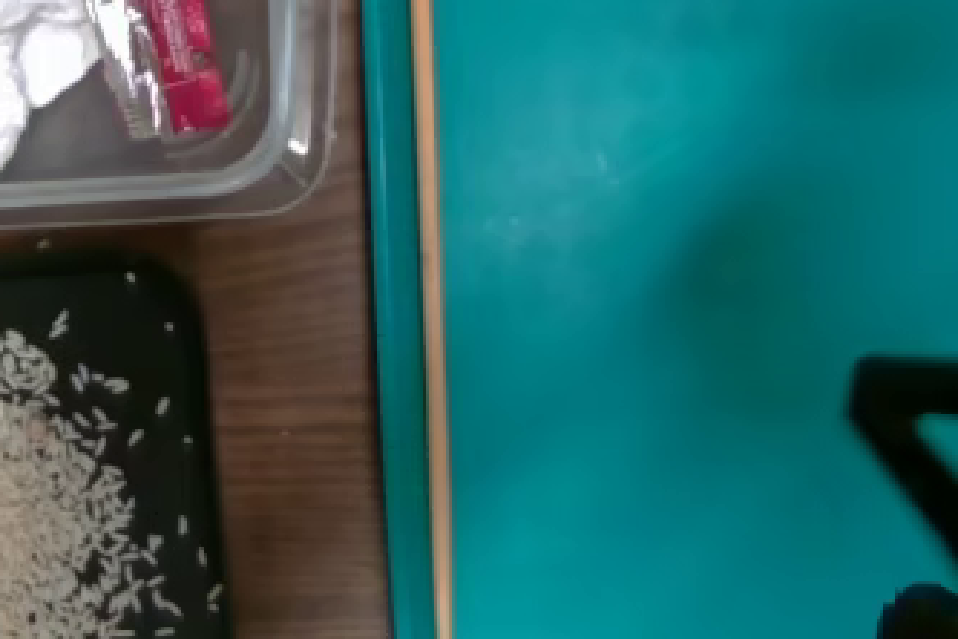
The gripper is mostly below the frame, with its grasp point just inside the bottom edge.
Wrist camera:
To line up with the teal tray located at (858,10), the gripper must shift right.
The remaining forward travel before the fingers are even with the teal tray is 24.9 cm.
